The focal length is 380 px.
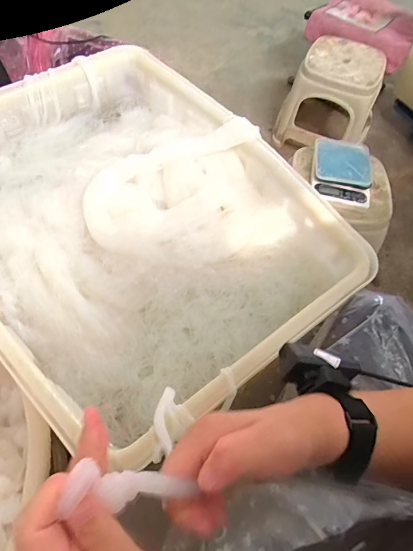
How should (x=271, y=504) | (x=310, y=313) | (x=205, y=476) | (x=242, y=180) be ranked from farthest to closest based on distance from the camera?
(x=242, y=180) → (x=310, y=313) → (x=271, y=504) → (x=205, y=476)

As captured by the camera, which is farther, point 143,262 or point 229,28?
point 229,28

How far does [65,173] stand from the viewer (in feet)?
2.27

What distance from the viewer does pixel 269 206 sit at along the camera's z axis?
68.0 centimetres

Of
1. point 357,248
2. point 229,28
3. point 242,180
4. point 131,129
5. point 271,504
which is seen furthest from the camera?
point 229,28

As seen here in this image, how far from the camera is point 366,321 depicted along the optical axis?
499mm

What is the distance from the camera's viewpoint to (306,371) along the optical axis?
335mm

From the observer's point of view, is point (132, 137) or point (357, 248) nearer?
point (357, 248)

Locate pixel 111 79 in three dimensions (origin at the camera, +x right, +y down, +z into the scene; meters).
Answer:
(-0.199, -0.409, 0.791)

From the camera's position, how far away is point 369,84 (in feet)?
3.45

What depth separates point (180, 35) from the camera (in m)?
1.65

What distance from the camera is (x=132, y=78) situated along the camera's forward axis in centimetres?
81.0

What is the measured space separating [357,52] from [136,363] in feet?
3.71

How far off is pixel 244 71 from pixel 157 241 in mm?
1197

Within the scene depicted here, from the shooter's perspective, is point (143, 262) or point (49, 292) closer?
point (49, 292)

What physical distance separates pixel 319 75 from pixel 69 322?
38.66 inches

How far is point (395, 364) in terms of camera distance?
0.47m

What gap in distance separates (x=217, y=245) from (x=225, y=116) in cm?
25.2

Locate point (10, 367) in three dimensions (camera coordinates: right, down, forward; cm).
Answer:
(-23.9, 11.2, 46.1)

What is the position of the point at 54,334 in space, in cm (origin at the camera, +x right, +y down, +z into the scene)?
(-21.9, 8.4, 54.4)

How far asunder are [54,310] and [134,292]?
0.395 ft

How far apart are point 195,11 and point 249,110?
742 mm

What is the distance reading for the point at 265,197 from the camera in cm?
68.7
